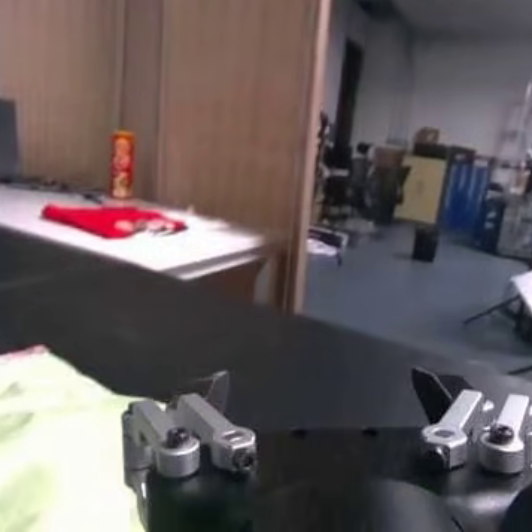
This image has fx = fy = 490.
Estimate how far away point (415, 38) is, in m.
7.226
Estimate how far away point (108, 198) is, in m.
1.487
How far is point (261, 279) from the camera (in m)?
1.367
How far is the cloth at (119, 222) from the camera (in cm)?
105.5
